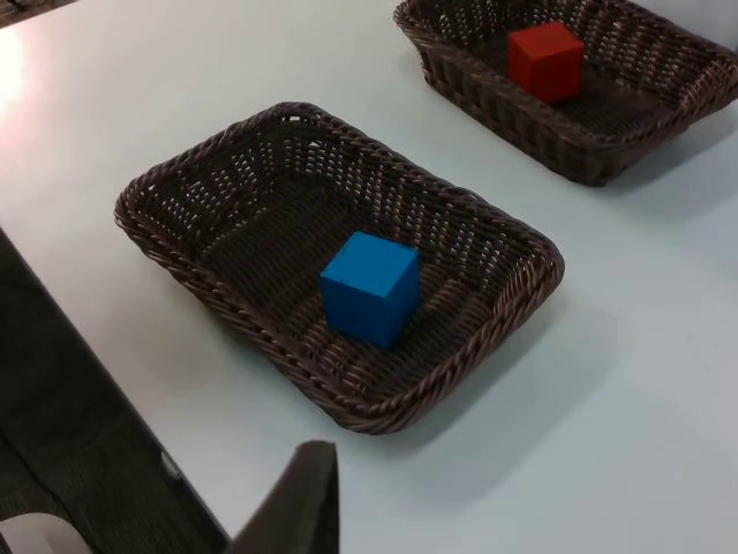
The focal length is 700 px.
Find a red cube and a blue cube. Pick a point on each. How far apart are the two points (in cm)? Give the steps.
Red cube: pixel (544, 60), depth ~ 61.2 cm
Blue cube: pixel (369, 287), depth ~ 44.3 cm
Offset across the image ~ 25.0 cm
Depth offset = 61.2 - 44.3 = 16.9 cm
Total distance = sqrt(offset across the image**2 + depth offset**2) = sqrt(25.0**2 + 16.9**2) = 30.2 cm
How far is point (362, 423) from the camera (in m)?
0.383
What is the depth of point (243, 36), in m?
0.792
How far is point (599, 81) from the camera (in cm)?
67.9
